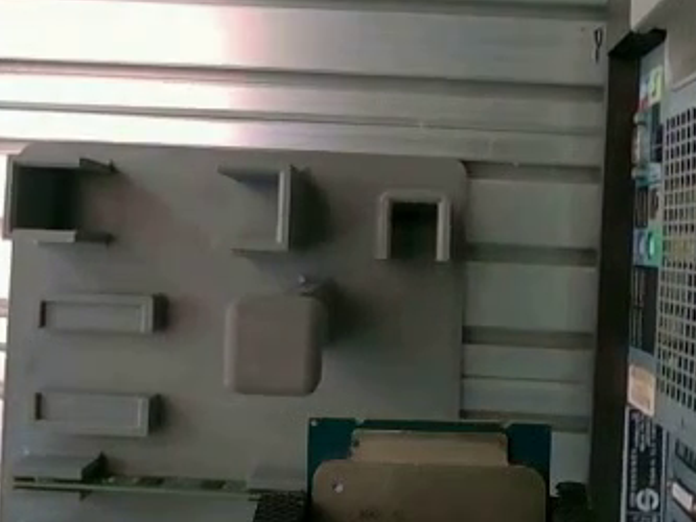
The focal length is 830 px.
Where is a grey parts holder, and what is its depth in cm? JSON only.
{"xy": [235, 381], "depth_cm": 25.5}
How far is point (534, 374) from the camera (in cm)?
39.7
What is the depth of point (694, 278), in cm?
29.9
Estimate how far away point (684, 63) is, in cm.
32.5
